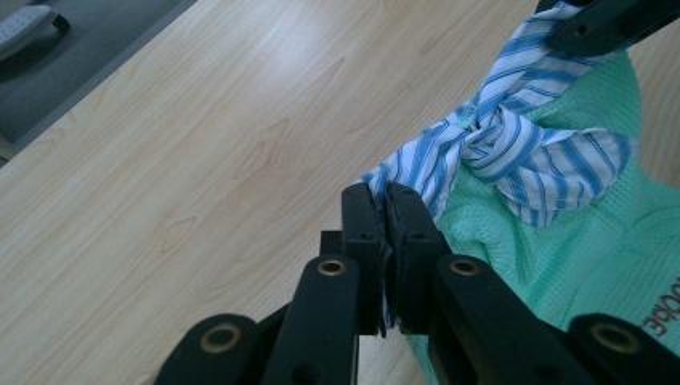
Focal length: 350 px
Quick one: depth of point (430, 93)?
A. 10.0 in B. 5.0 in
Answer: A.
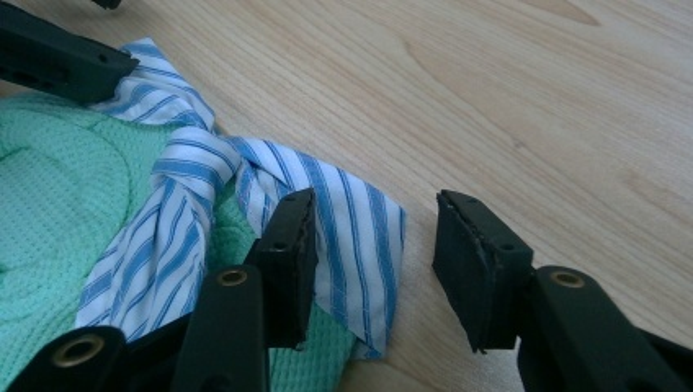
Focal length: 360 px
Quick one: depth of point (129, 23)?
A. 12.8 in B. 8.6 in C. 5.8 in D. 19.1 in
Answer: C.
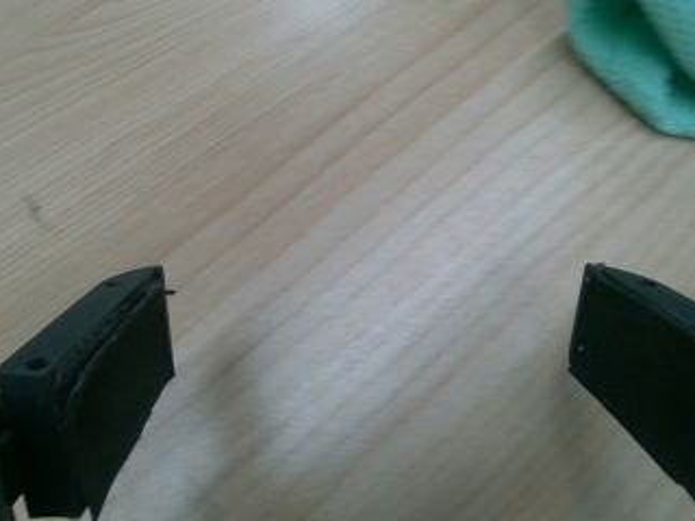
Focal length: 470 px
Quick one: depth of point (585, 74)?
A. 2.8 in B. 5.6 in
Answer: B.
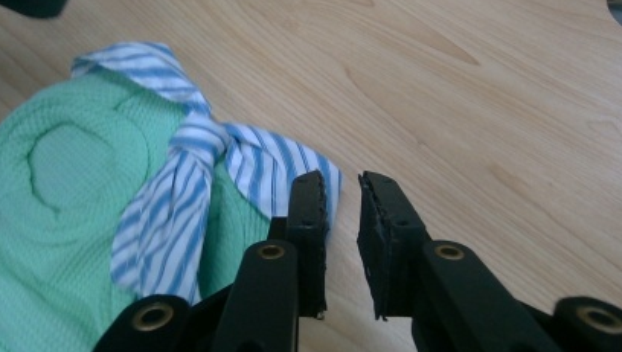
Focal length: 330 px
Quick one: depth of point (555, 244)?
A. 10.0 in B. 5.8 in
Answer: B.
